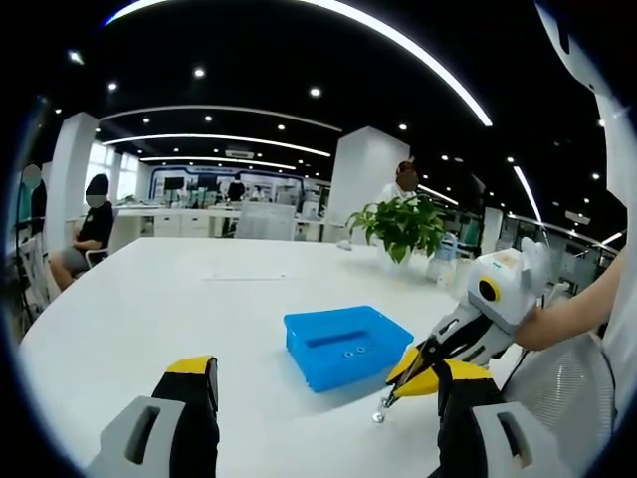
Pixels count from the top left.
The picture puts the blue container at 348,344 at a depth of 0.34 m.
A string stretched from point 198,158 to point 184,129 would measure 1.06 m.
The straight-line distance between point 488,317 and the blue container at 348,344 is 0.23 m.
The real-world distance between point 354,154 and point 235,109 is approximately 2.29 m.
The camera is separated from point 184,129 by 3.08 m.
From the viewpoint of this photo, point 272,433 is 0.16 m away.
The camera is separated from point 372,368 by 0.26 m.
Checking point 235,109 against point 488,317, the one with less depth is point 488,317.
